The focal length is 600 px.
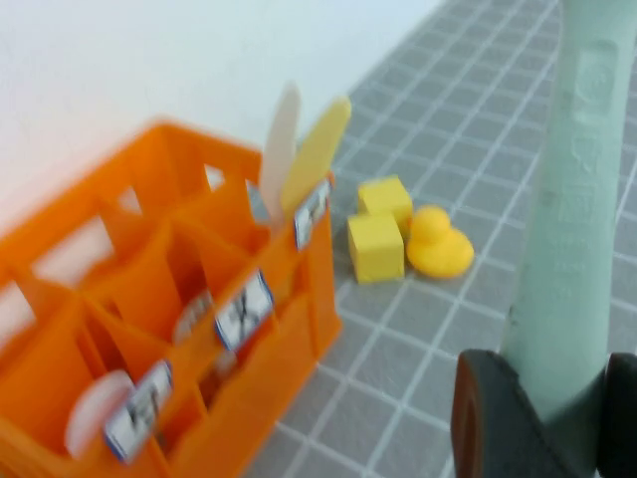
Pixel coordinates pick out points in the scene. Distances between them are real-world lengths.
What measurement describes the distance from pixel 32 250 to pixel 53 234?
0.014 m

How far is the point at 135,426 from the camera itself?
242 millimetres

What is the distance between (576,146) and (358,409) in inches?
12.11

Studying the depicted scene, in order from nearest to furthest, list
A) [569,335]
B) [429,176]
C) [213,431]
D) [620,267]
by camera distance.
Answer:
[569,335] < [213,431] < [620,267] < [429,176]

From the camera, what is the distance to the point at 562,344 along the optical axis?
10.4 centimetres

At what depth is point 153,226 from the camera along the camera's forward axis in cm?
32.8

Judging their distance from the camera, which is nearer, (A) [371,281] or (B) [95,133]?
(B) [95,133]

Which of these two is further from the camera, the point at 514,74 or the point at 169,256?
the point at 514,74

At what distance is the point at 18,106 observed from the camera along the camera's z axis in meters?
0.327

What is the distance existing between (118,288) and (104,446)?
89mm

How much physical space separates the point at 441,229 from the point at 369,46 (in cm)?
31.8

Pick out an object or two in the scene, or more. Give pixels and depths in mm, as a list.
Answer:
- pale pink spoon (96, 424): 238 mm
- holder (280, 339): 352 mm

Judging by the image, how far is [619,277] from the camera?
461 mm

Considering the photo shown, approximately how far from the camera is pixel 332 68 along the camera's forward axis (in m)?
0.632

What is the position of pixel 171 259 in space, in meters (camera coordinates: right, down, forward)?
(-0.078, 0.007, 0.328)

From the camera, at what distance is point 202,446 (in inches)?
12.04

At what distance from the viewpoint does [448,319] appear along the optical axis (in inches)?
17.57

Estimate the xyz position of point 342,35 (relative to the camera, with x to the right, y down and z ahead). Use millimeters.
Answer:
(29, -221, 630)
